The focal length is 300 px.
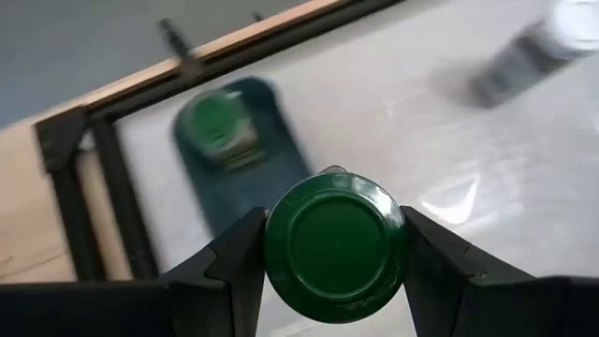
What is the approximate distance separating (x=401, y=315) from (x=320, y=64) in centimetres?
27.2

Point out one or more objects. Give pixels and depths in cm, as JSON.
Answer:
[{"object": "green-lidded jar", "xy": [334, 245], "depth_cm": 8.6}]

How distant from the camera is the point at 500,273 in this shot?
0.062 meters

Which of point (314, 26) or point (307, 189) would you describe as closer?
point (307, 189)

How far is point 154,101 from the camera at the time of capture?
33.8 centimetres

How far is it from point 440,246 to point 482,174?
0.903 feet

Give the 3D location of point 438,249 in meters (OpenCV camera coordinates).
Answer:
(0.034, 0.019, 0.074)

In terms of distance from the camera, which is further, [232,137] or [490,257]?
[232,137]

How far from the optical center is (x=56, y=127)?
0.321 m

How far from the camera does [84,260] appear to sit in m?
0.303

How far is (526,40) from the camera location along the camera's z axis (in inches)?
9.34

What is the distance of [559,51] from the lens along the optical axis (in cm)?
21.6

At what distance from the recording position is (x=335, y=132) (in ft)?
1.058

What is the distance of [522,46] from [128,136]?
390 millimetres

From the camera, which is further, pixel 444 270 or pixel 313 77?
pixel 313 77

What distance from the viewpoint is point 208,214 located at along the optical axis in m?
0.262

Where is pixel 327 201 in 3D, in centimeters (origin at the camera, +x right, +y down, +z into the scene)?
(0.7, 0.9, 8.7)
